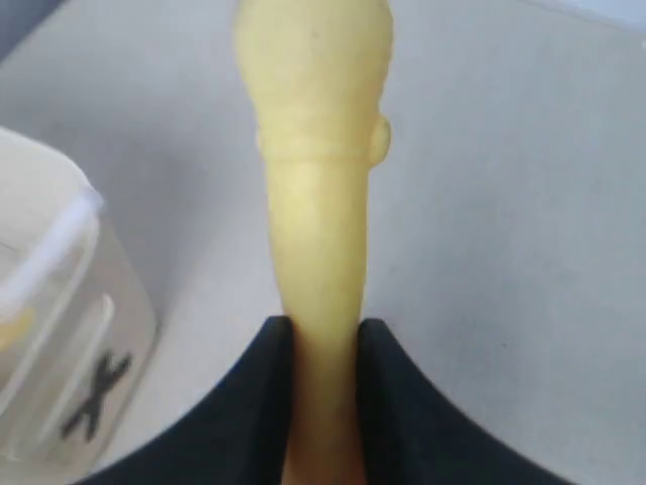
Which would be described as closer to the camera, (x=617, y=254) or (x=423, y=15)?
(x=617, y=254)

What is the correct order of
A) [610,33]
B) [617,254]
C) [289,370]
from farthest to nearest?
[610,33] → [617,254] → [289,370]

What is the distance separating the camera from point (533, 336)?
0.369m

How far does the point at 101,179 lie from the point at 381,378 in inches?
15.49

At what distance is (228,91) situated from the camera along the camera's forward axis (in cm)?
48.1

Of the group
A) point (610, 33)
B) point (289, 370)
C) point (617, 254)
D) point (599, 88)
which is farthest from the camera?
point (610, 33)

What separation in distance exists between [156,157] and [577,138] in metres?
0.388

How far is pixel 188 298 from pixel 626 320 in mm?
330

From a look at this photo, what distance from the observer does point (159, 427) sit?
0.327m

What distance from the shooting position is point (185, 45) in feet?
1.674

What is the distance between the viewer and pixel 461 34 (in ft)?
1.778

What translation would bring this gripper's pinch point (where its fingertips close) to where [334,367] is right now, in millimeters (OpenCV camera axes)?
(1, -1, -16)

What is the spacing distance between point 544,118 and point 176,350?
1.289 feet

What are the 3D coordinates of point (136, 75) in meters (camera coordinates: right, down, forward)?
(-0.180, -0.140, 0.486)

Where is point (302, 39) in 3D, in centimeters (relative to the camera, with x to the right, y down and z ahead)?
(-0.4, -3.3, 9.0)

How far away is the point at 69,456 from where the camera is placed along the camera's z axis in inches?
11.71

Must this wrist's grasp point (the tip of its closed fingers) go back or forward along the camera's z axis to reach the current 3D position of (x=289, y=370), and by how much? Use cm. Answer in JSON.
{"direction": "back", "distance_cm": 2.1}

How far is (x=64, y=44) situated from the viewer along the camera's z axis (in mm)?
503

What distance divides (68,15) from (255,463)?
1.906 ft

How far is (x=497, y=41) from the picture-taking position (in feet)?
1.768

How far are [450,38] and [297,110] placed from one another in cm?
49.7

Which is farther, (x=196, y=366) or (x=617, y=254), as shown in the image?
(x=617, y=254)

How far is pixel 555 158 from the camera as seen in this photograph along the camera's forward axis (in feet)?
1.507

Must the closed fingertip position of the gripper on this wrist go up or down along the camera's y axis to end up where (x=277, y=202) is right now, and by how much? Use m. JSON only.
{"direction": "up", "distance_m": 0.035}

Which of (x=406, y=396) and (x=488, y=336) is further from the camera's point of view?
(x=488, y=336)

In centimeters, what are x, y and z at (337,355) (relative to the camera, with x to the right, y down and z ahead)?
(0.3, 2.8, 10.4)

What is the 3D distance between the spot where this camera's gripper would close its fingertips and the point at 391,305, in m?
0.264
